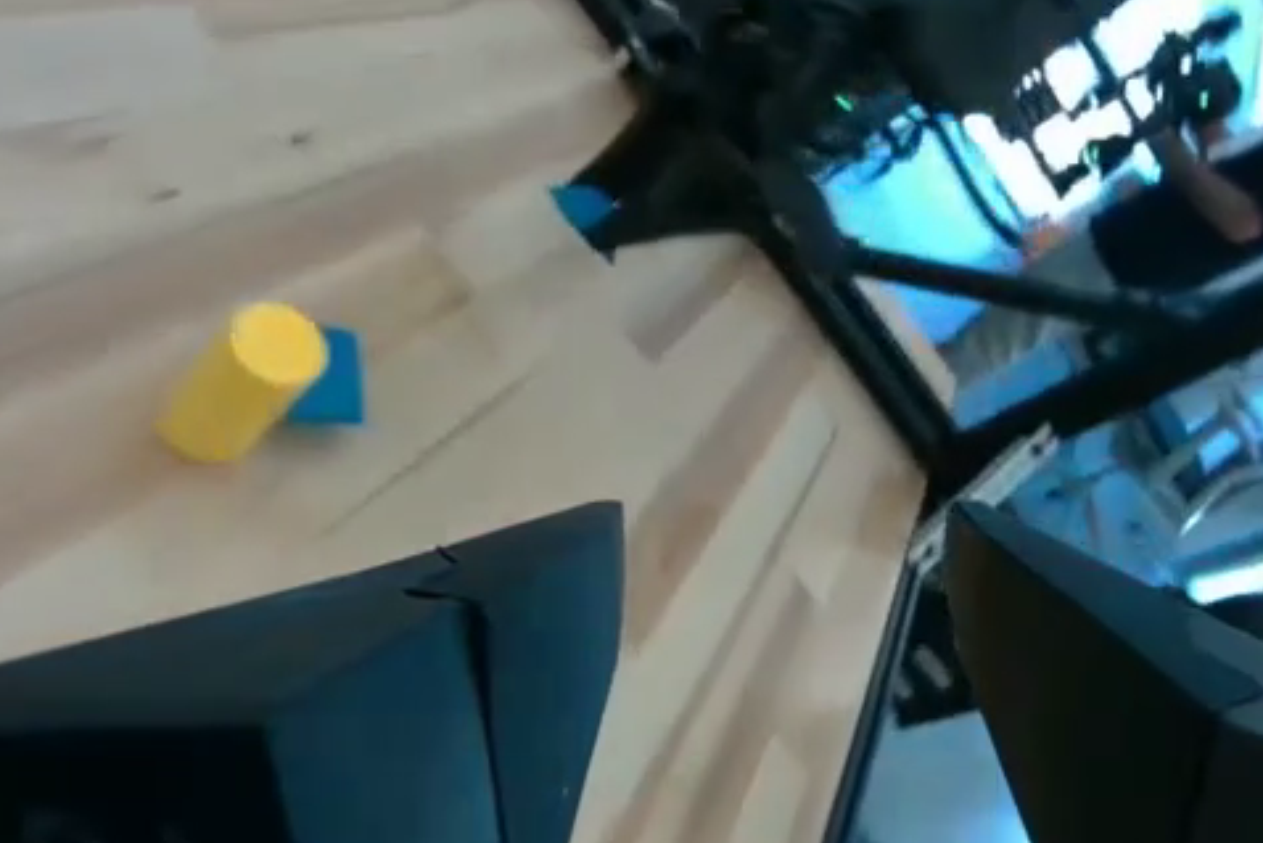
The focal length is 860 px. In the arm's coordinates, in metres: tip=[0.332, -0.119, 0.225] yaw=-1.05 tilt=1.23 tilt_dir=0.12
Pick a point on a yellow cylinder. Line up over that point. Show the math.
Yellow cylinder: at (257, 368)
Spot straight below the gripper: (110, 838)
Offset right in the picture ≈ -0.029 m (measured parallel to the ground, though from here the point appears right of the landing spot)
Offset up in the picture ≈ 0.116 m
Picture right, in the arm's axes = (cos(yaw), sin(yaw)) = (cos(-1.05), sin(-1.05)) = (0.498, -0.867)
Picture up, in the arm's axes = (-sin(yaw), cos(yaw)) = (0.867, 0.498)
Move = offset right × picture right + offset up × picture up = -0.029 × (0.498, -0.867) + 0.116 × (0.867, 0.498) = (0.086, 0.083) m
New position = tip + move = (0.332, -0.119) + (0.086, 0.083) = (0.418, -0.036) m
Distance to move = √(0.086² + 0.083²) = 0.120 m
Lined up already (within 0.02 m)? 0.120 ≥ 0.02, so no
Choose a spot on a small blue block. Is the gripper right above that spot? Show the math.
Small blue block: at (334, 400)
Spot straight below the gripper: (110, 838)
Offset right in the picture ≈ 0.008 m
Offset up in the picture ≈ 0.148 m
Picture right, in the arm's axes = (cos(yaw), sin(yaw)) = (cos(-1.05), sin(-1.05)) = (0.498, -0.867)
Picture up, in the arm's axes = (-sin(yaw), cos(yaw)) = (0.867, 0.498)
Move = offset right × picture right + offset up × picture up = 0.008 × (0.498, -0.867) + 0.148 × (0.867, 0.498) = (0.132, 0.067) m
New position = tip + move = (0.332, -0.119) + (0.132, 0.067) = (0.464, -0.052) m
Distance to move = √(0.132² + 0.067²) = 0.148 m
Lined up (within 0.02 m)? 0.148 ≥ 0.02, so no
